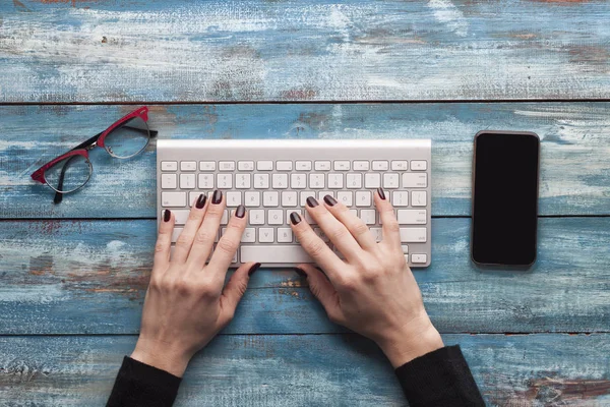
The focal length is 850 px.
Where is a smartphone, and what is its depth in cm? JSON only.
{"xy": [504, 198], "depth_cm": 87.4}
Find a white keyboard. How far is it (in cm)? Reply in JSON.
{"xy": [295, 182], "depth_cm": 86.4}
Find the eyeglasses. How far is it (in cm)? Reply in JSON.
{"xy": [108, 139], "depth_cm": 88.3}
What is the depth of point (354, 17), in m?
0.88
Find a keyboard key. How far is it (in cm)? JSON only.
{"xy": [275, 253], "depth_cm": 86.6}
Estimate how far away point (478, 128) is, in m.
0.88
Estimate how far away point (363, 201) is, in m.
0.86
